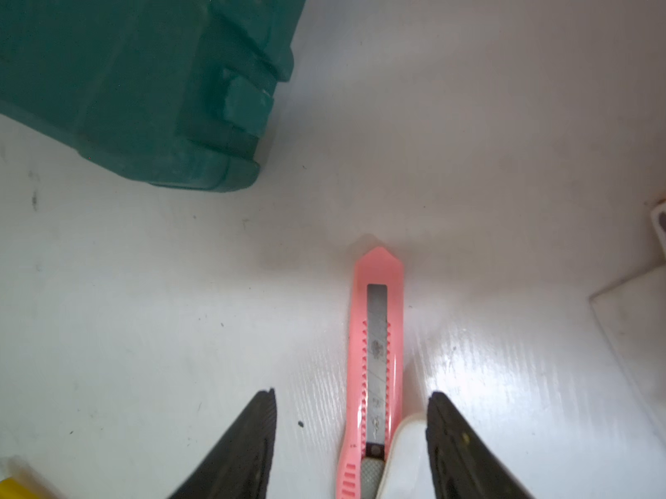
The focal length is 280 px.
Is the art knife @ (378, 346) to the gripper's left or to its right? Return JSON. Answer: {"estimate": "right"}
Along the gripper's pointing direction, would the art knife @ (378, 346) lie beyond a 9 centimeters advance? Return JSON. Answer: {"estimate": false}
